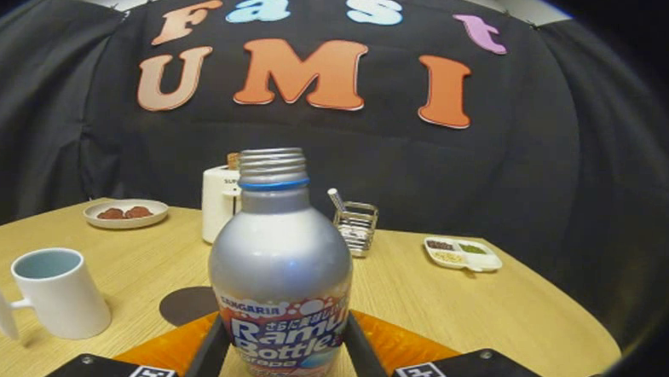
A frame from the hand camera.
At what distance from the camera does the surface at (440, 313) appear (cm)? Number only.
32.3
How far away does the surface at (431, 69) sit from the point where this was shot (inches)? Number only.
28.4
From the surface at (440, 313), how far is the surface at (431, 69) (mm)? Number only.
724
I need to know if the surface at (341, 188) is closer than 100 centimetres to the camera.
yep
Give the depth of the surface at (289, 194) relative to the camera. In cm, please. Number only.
10.7
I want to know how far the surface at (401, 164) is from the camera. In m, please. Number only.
0.775
